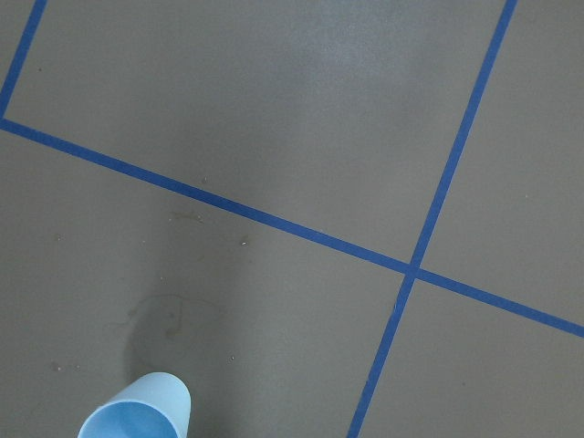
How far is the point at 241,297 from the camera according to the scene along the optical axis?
0.382 meters

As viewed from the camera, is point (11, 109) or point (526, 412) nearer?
point (11, 109)

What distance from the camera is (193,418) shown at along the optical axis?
382mm

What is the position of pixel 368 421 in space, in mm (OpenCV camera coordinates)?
(70, 188, 389)

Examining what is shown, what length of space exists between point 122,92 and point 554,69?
1.301 feet

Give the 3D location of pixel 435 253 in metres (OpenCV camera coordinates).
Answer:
(0.132, 0.033, 0.389)

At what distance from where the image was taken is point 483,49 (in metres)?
0.388

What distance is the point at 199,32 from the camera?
0.377m

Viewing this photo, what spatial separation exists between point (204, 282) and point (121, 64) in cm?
20.8

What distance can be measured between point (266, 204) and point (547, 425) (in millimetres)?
338

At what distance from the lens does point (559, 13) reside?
15.37 inches

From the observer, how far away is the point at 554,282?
0.394 m

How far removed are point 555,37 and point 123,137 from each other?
0.407m

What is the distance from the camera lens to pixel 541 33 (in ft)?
1.279

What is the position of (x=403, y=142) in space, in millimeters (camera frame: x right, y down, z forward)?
(102, -68, 386)

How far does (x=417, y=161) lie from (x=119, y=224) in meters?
0.276

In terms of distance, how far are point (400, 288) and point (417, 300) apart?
0.78 inches

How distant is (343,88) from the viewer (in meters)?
0.383

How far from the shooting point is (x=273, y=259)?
1.254ft
